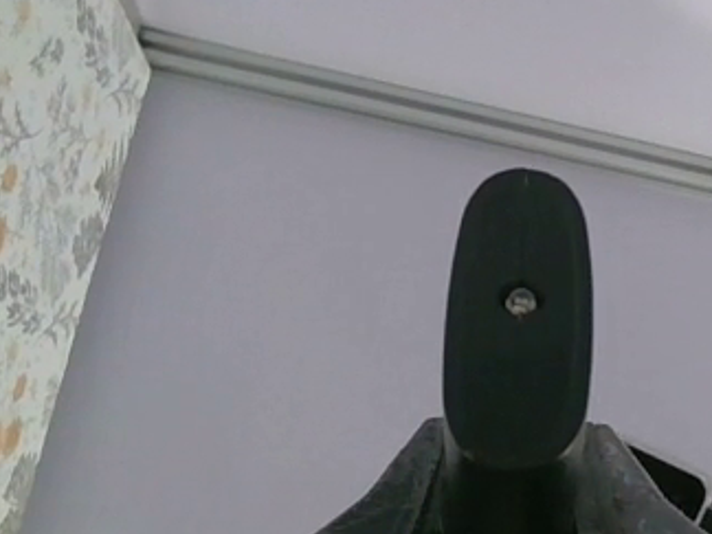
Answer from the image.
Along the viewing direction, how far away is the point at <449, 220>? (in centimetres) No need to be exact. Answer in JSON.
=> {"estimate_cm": 92}
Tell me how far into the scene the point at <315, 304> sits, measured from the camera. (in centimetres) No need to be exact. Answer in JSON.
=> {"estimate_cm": 89}
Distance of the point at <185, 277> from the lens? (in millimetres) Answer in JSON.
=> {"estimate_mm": 901}
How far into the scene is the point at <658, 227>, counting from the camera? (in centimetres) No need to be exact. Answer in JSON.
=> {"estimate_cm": 91}
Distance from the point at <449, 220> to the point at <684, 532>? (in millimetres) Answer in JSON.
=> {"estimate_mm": 832}
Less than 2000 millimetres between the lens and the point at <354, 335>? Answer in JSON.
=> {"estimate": true}
